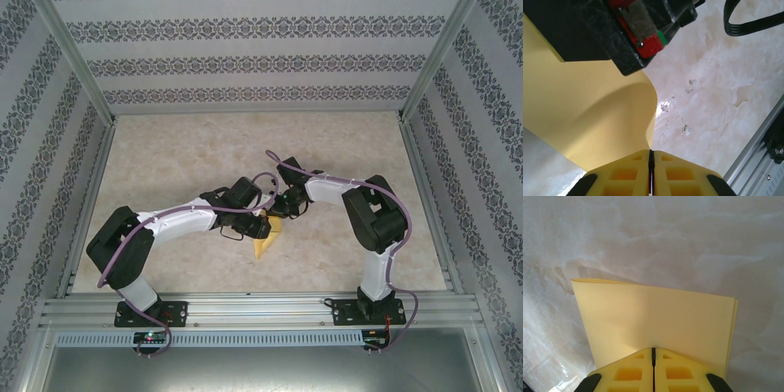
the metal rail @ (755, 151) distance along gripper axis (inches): 5.2
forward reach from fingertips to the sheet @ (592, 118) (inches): 1.7
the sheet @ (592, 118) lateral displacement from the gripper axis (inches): left: 2.0
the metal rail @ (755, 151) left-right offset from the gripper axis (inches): right: 6.8
